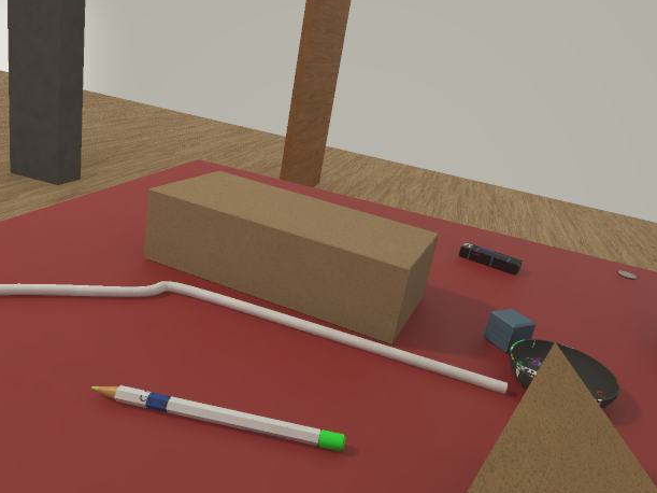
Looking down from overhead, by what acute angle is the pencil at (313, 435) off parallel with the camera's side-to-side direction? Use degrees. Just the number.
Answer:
8
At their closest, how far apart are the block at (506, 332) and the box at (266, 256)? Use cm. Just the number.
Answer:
5.3
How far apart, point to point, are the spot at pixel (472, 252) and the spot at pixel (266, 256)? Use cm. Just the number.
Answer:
24.4
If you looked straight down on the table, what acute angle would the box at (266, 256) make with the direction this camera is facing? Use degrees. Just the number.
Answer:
71
